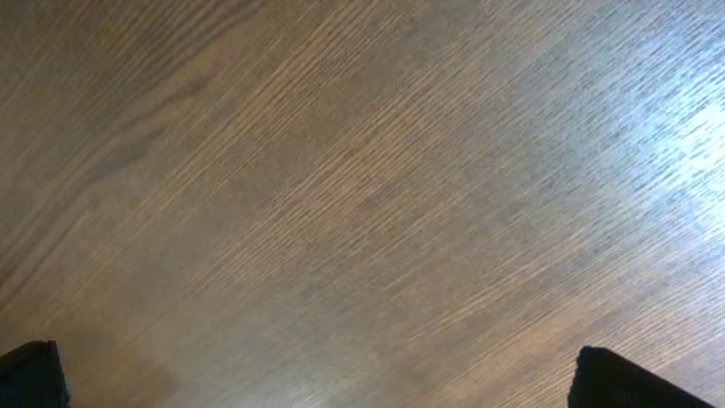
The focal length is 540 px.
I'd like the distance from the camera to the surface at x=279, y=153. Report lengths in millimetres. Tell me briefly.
The distance from the camera to the surface at x=279, y=153 is 269 mm.

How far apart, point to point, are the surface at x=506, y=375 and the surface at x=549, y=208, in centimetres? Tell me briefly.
The real-world distance between the surface at x=506, y=375 and the surface at x=549, y=208 is approximately 11.1 cm.

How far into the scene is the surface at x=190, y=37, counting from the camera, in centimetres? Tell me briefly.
The distance between the lens and the surface at x=190, y=37 is 24.4 cm.

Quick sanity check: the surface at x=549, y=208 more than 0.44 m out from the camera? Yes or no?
no

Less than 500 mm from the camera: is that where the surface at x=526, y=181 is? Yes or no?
yes

